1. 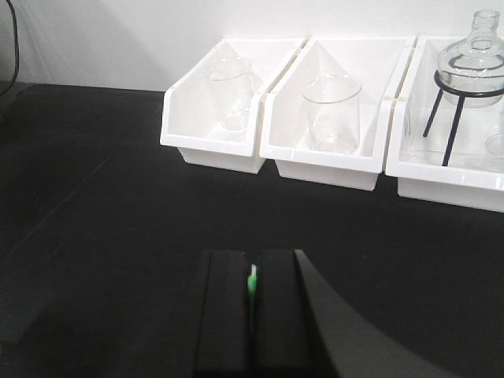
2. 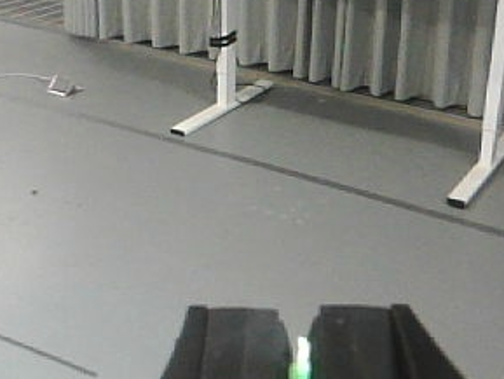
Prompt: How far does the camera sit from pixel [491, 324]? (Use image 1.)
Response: 34.2 cm

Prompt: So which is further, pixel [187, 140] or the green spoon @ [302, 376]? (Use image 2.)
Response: pixel [187, 140]

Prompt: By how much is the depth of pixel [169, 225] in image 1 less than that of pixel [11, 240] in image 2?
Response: 180.0 cm

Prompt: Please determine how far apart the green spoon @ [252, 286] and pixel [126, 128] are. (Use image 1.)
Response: 67.7 cm

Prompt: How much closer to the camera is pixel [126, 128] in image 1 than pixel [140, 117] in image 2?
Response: 239.0 cm

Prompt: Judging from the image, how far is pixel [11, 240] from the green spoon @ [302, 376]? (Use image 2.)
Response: 229.8 cm

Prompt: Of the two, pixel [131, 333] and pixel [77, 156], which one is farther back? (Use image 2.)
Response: pixel [77, 156]

